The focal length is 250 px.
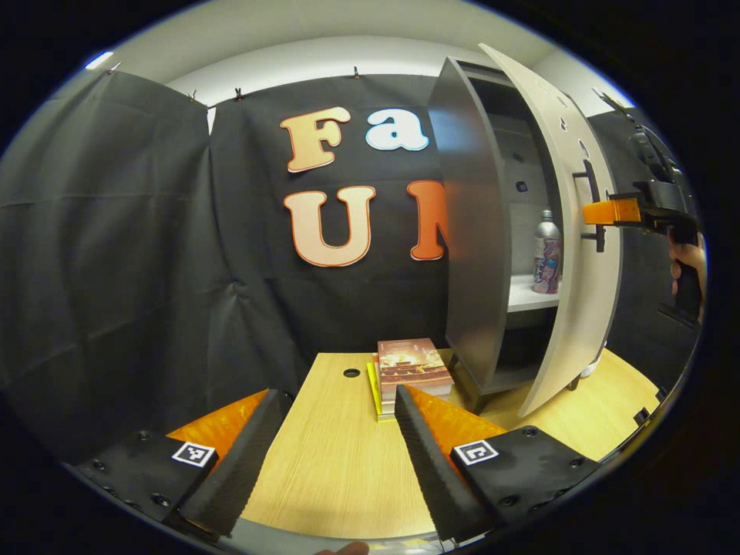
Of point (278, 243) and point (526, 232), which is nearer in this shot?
point (526, 232)

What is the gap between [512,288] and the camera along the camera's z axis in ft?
1.813

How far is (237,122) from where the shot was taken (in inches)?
29.70

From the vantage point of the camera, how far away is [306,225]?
0.896 m

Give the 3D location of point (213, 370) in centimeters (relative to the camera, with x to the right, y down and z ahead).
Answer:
(-53.4, 37.0, 68.8)

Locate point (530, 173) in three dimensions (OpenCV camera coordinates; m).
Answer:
(0.582, -0.412, 0.670)

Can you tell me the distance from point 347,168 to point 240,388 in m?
1.051

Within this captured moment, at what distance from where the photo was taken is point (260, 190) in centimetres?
86.3

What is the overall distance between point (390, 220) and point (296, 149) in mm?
492

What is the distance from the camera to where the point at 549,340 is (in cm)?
61.4

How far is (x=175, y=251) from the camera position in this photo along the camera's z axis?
589 millimetres

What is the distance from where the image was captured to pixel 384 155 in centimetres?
85.2

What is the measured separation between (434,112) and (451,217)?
0.401 meters

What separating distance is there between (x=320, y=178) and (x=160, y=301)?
2.409ft

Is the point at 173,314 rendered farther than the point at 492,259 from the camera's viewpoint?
Yes

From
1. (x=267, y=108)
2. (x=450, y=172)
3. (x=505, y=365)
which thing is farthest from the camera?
(x=267, y=108)

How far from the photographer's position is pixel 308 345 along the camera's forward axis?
3.338 ft

